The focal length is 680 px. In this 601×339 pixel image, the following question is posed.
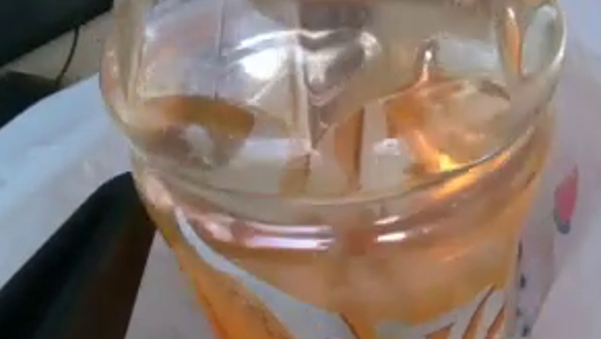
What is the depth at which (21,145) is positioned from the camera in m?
0.243

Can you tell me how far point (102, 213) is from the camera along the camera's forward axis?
0.109 m

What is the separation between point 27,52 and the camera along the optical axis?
48.8 centimetres

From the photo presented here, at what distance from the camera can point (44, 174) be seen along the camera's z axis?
0.224m

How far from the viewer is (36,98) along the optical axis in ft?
1.315
